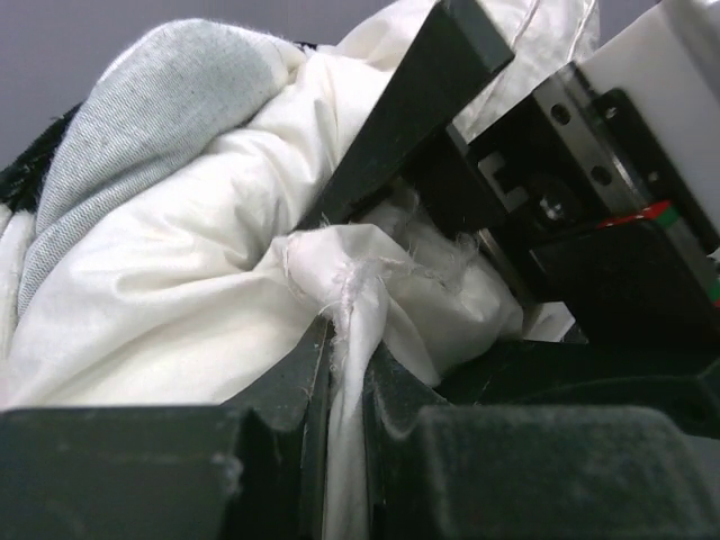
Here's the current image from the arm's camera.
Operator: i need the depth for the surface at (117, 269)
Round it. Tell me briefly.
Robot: Looks like 14 cm.
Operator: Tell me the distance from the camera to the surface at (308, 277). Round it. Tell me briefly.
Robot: Somewhere near 14 cm.
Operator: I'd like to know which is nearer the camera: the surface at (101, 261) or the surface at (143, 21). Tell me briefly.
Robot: Closer: the surface at (101, 261)
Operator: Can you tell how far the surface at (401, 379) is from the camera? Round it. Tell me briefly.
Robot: Depth: 9 cm.
